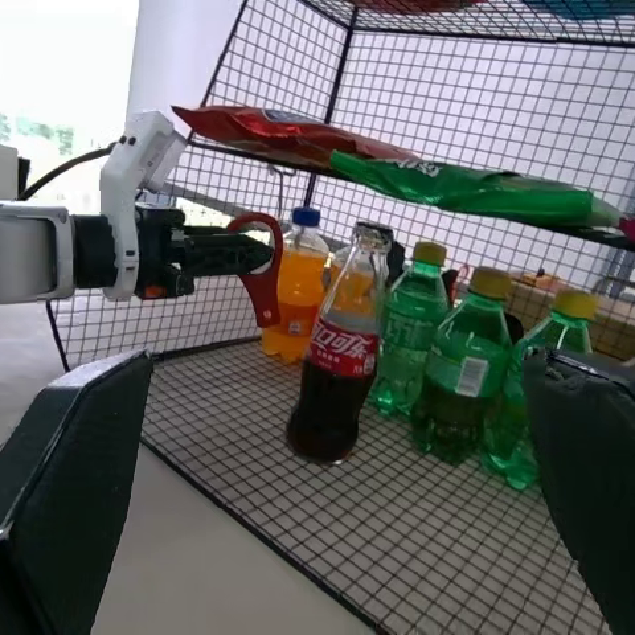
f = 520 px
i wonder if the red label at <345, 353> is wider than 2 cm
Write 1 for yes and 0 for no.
1
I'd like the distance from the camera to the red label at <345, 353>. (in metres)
0.357 m
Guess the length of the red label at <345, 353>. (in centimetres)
4.8 cm
